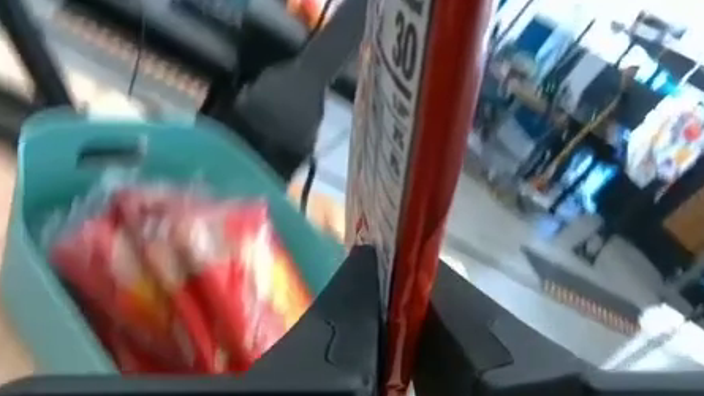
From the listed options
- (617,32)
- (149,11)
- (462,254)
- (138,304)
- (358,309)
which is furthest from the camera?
(617,32)

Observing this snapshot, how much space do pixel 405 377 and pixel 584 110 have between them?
475.7 centimetres

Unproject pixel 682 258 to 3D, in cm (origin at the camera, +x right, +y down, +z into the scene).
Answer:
(285.5, 52.3, 443.7)

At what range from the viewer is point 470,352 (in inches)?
2.56

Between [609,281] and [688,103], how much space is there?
1600mm

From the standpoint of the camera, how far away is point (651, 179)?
426.6 centimetres

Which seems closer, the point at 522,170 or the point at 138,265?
the point at 138,265

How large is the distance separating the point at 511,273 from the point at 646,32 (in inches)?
91.28

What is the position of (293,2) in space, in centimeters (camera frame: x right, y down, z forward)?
(-9.3, -31.2, 80.3)

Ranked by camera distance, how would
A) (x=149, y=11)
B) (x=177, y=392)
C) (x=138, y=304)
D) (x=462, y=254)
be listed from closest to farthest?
(x=177, y=392), (x=138, y=304), (x=149, y=11), (x=462, y=254)

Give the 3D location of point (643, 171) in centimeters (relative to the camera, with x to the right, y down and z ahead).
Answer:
(243.6, -22.1, 427.9)

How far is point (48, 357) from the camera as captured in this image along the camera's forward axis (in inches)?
11.79

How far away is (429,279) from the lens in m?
0.081

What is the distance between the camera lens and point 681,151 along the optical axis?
4.126 metres

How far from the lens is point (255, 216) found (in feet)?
1.164

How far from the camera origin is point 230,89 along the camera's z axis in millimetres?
708

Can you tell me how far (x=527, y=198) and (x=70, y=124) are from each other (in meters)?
4.766

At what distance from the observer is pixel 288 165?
0.474 m

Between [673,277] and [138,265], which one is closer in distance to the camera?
[138,265]

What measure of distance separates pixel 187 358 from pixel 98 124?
17.1 centimetres

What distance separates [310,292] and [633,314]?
4.431 m

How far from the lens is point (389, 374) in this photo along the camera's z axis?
88mm

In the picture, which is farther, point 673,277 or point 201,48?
point 673,277
